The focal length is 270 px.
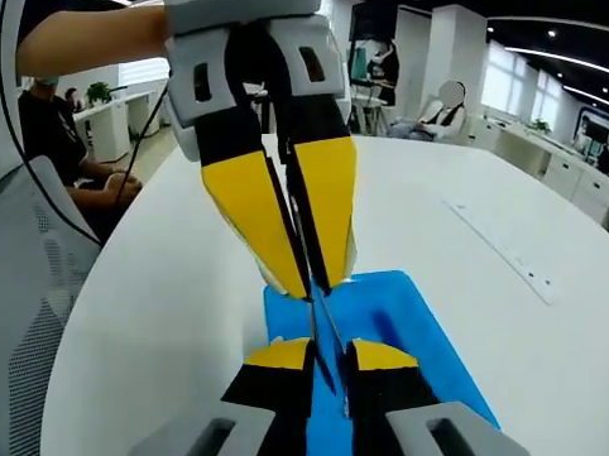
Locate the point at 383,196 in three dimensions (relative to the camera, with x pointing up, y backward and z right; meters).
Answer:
(0.057, -0.466, 0.142)

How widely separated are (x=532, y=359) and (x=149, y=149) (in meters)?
3.85

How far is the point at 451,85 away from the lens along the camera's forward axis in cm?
200.8

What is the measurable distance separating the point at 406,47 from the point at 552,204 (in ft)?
14.77

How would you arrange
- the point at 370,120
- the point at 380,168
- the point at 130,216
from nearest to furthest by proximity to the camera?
1. the point at 130,216
2. the point at 380,168
3. the point at 370,120

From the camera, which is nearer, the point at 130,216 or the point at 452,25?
the point at 130,216

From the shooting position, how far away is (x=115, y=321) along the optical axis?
0.683ft

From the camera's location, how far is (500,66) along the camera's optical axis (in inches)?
139.49

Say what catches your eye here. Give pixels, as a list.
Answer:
- thin tweezers (334, 324)

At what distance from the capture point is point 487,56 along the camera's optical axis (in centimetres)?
344.8

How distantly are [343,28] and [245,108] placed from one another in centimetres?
474.8

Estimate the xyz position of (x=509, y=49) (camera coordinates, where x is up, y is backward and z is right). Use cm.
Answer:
(368.7, -332.0, 408.7)

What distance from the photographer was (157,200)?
0.41m

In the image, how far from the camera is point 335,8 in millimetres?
3331

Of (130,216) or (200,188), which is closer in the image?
(130,216)

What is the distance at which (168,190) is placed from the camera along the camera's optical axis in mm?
445

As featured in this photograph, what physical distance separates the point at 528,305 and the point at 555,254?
0.20 m

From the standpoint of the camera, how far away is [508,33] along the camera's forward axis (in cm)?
281.3
